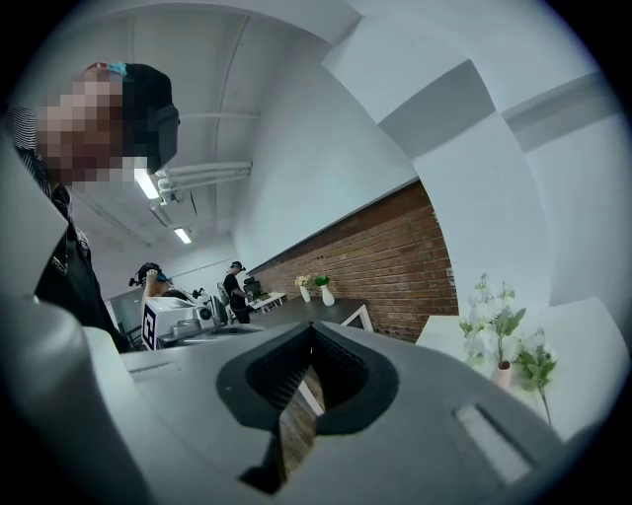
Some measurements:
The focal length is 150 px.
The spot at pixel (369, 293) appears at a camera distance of 109 centimeters.
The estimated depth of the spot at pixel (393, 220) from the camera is 79 centimeters.
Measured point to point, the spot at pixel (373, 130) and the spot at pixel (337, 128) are 25 centimeters apart.
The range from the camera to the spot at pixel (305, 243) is 159 centimeters.
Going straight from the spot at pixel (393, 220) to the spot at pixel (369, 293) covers 60 centimeters.
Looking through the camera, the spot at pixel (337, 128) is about 72 centimeters away.
